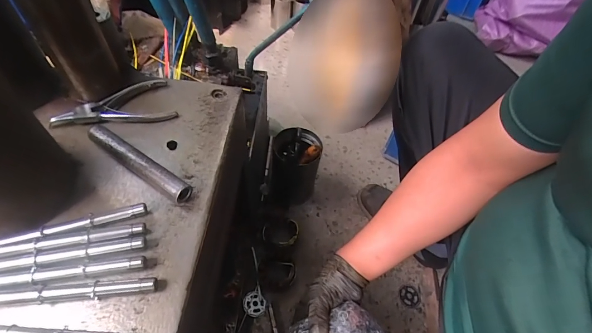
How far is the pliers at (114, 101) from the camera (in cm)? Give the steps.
Edges: (49, 126), (178, 115)
Actual size across the line of sight ≈ 16.5 cm
Size in pixels = √((178 - 49)² + (126 - 115)²) = 129 px
Focal length ≈ 310 px
Depth = focal length × actual size / size in pixels = 310 × 16.5 / 129 = 39.7 cm
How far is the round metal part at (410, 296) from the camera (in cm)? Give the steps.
Edges: (409, 285), (409, 307)
Actual size across the line of sight ≈ 5.1 cm
Size in pixels = 307 - 285 = 22 px
Depth = focal length × actual size / size in pixels = 310 × 5.1 / 22 = 71.9 cm
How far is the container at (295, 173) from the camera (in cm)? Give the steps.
Edges: (298, 127), (292, 205)
Actual size across the line of sight ≈ 19.9 cm
Size in pixels = √((298 - 292)² + (205 - 127)²) = 78 px
Depth = focal length × actual size / size in pixels = 310 × 19.9 / 78 = 79.1 cm
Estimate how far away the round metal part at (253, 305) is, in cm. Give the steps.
Edges: (255, 289), (255, 317)
Actual size across the line of sight ≈ 6.0 cm
Size in pixels = 317 - 289 = 28 px
Depth = focal length × actual size / size in pixels = 310 × 6.0 / 28 = 66.4 cm
